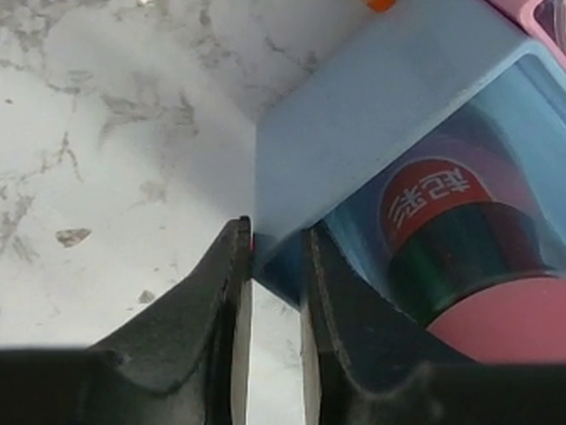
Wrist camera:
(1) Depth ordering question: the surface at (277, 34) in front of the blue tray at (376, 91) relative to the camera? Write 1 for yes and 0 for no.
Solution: 0
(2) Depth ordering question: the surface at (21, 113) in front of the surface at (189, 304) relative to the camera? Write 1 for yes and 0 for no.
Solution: 0
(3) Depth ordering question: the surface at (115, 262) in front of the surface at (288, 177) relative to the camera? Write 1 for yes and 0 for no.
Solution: 0
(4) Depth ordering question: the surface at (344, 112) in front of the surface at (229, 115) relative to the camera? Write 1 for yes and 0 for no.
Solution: 1
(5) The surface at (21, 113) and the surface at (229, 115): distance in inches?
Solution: 2.4 inches
